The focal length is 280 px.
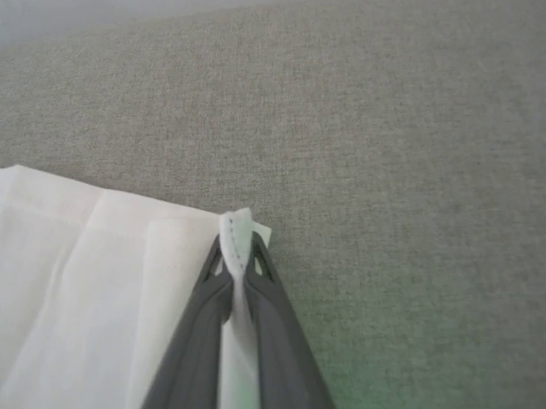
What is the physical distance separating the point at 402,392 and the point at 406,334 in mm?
18

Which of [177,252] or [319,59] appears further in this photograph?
[319,59]

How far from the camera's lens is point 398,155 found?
0.124 meters

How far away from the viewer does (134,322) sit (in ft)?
0.319

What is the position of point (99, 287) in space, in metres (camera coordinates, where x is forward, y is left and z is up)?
(0.102, 0.068, -0.033)

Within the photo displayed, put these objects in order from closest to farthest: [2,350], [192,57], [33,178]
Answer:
[2,350] → [33,178] → [192,57]

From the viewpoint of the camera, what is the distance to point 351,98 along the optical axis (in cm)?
13.6

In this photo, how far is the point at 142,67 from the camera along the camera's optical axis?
149mm

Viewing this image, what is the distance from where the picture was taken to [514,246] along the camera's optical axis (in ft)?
0.364

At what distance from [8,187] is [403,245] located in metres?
0.179

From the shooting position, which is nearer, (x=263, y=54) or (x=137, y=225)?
(x=137, y=225)

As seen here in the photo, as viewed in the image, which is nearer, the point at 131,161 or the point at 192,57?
the point at 131,161

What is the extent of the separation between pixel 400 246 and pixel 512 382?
0.054 meters

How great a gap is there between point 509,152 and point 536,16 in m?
0.097

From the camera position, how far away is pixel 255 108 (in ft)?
0.443

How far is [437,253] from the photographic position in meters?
0.110

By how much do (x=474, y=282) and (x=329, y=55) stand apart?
0.392 feet

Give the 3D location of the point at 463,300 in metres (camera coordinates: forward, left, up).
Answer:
(0.104, -0.066, -0.034)

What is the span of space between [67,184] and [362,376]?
14.4 cm

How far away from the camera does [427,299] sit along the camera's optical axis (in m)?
0.104

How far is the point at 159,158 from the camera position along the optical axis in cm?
12.6

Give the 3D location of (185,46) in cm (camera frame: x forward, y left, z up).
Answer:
(15.4, 5.0, 9.1)

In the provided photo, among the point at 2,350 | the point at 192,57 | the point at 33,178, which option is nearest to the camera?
the point at 2,350
